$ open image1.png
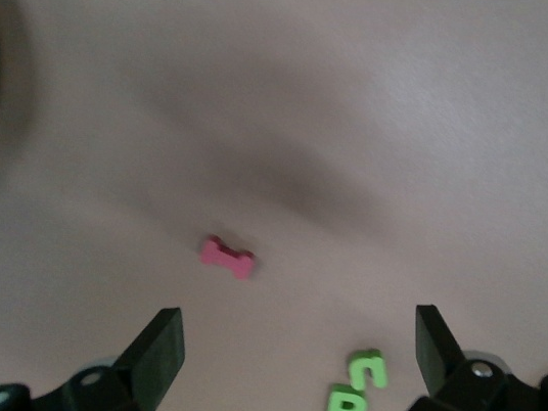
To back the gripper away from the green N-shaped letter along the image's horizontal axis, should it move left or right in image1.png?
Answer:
left
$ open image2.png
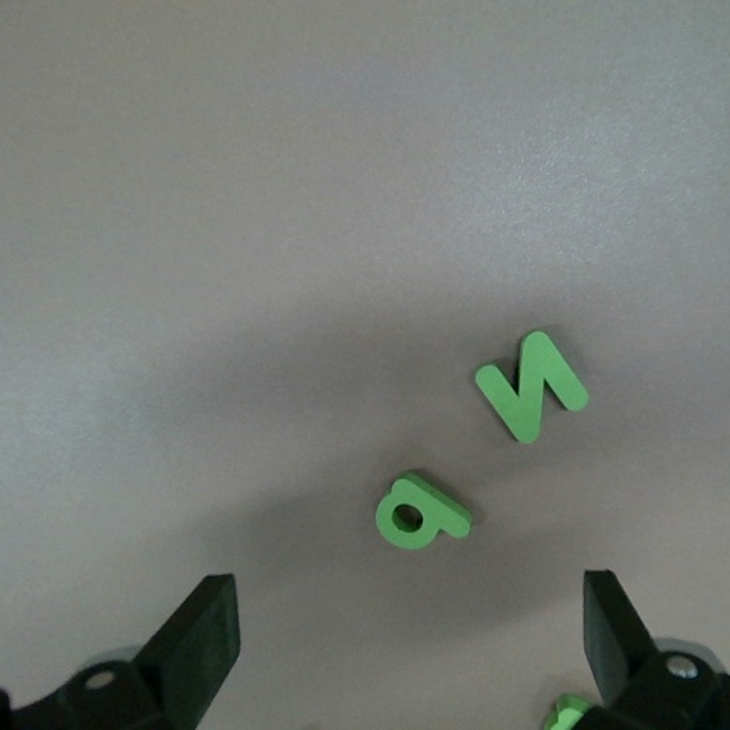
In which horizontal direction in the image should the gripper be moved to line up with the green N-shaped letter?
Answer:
right
